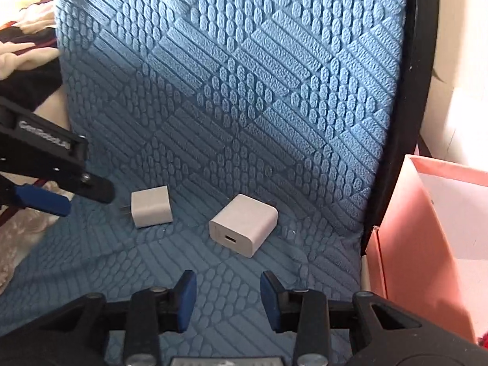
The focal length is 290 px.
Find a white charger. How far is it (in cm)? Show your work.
Pixel: (245, 222)
Endpoints: (225, 246), (259, 201)
Size in pixels = sqrt((259 - 225)**2 + (246 - 201)**2) = 56 px
Physical size ~ 5.5 cm
Depth = focal length * physical size / size in pixels = 290 * 5.5 / 56 = 28.5 cm
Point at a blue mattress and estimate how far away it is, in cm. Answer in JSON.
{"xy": [213, 82], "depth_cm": 24.1}
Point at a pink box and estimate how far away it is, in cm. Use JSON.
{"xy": [451, 252], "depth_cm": 11.8}
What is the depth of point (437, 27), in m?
0.148
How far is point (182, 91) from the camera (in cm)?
25.3
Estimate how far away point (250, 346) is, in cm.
20.3
